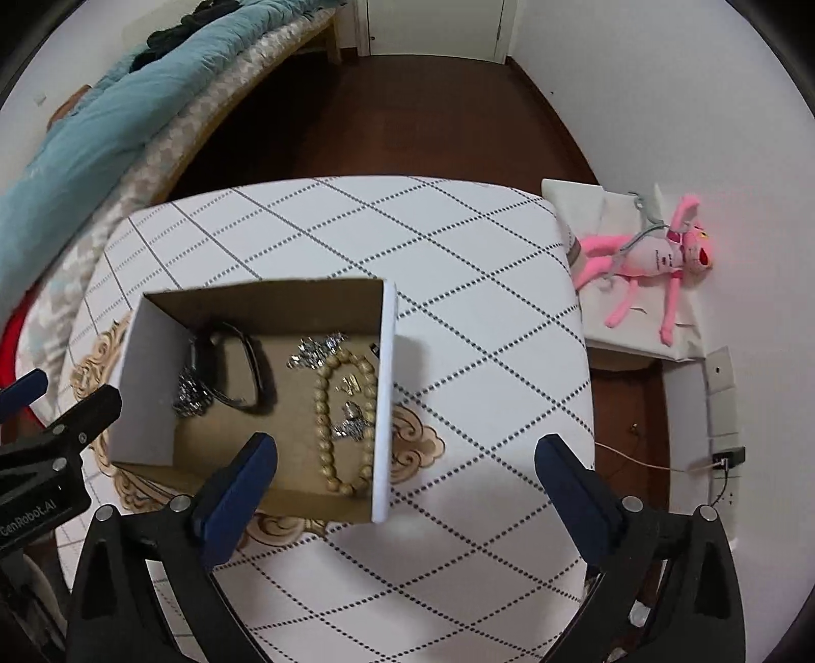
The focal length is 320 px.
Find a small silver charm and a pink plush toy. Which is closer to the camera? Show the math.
Small silver charm: at (352, 429), depth ≈ 19.6 cm
Pink plush toy: at (641, 258), depth ≈ 48.9 cm
Comparison: 19.6 < 48.9
Answer: small silver charm
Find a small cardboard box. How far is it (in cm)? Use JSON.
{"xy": [173, 452], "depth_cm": 18.6}
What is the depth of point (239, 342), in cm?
21.7
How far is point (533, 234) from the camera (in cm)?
25.6
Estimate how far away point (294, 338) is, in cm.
21.8
